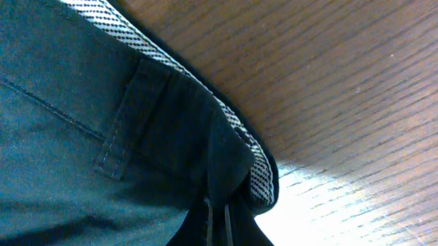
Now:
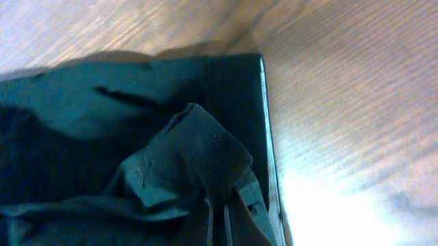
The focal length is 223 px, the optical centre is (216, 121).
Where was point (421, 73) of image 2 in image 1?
out of view
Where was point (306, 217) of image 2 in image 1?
out of view
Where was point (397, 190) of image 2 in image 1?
out of view
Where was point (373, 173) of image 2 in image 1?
out of view
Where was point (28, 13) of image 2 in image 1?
out of view
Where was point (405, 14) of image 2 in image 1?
out of view
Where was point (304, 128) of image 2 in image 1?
out of view
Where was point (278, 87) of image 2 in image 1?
out of view
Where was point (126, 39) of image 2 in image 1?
out of view
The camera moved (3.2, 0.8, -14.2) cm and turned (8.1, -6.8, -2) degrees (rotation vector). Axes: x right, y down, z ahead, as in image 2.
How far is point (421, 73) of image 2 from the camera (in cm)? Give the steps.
Same point in image 1: out of view, so can't triangulate
Depth by eye ≈ 18.3 cm
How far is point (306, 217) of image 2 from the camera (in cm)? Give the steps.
Same point in image 1: out of view, so can't triangulate
Depth by eye ≈ 21.9 cm
